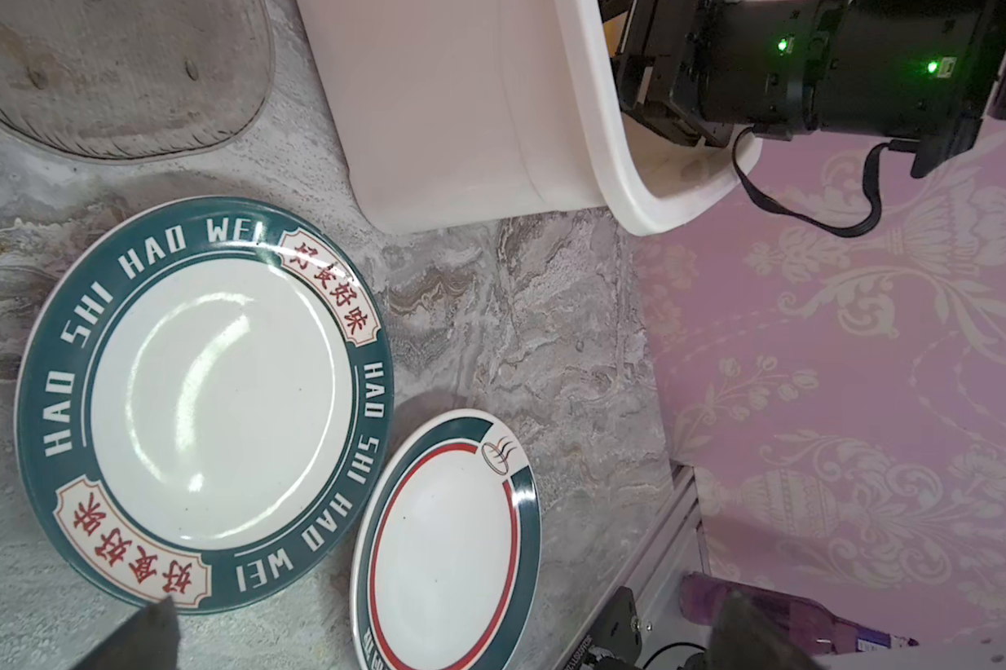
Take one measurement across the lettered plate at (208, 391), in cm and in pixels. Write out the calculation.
Actual size ≈ 17.7 cm
Edge pixels: (22, 366), (385, 441)
Apparent size = √((385 - 22)² + (441 - 366)²) = 371 px
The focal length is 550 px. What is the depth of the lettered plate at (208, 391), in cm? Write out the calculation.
Distance from the camera = focal length · actual size / apparent size = 550 · 17.7 / 371 = 26.2 cm
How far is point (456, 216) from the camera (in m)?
0.29
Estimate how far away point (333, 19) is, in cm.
29.4
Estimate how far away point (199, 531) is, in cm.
25.4
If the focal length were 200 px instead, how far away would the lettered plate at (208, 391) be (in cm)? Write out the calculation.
Distance from the camera = focal length · actual size / apparent size = 200 · 17.7 / 371 = 9.5 cm
